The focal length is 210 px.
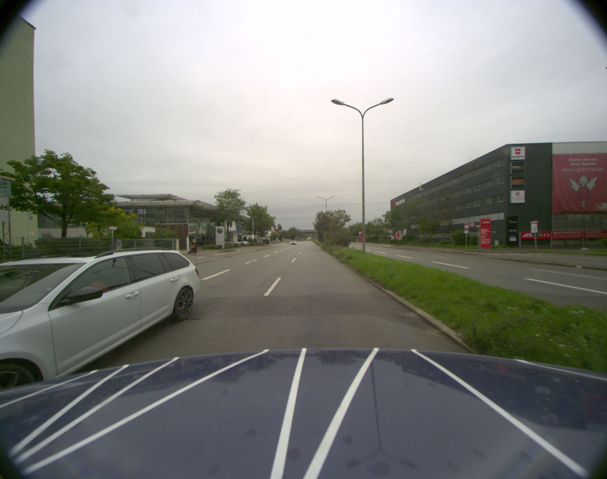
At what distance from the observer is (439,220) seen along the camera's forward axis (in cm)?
3543

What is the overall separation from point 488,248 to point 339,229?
50.7 feet

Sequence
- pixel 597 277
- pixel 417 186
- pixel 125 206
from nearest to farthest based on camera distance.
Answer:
1. pixel 597 277
2. pixel 125 206
3. pixel 417 186

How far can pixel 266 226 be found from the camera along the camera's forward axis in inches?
2283

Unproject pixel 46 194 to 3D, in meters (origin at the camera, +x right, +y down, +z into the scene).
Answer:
(-13.21, -2.45, 10.92)

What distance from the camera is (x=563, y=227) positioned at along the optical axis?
82.3 ft

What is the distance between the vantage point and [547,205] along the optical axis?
82.5 ft

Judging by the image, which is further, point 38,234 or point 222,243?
point 222,243

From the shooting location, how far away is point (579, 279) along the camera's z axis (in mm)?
7819

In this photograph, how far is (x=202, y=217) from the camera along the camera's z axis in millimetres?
36810

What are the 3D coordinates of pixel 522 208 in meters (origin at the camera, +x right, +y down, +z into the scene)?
(25.81, -3.99, 25.27)

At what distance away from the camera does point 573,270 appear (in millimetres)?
9861

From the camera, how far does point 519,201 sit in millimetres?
25274

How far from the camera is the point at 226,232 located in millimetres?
43744

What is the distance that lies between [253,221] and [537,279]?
172 feet

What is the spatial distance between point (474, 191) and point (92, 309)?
39249mm

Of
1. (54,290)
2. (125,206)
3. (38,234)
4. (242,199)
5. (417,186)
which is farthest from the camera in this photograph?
(417,186)

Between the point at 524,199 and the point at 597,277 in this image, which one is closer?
the point at 597,277

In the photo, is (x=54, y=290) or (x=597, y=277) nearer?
(x=54, y=290)

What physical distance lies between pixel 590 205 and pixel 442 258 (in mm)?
25789

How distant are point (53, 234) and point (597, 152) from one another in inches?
2690

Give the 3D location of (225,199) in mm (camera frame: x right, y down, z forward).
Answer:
(-13897, -7430, 37255)

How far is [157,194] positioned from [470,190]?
2138 inches
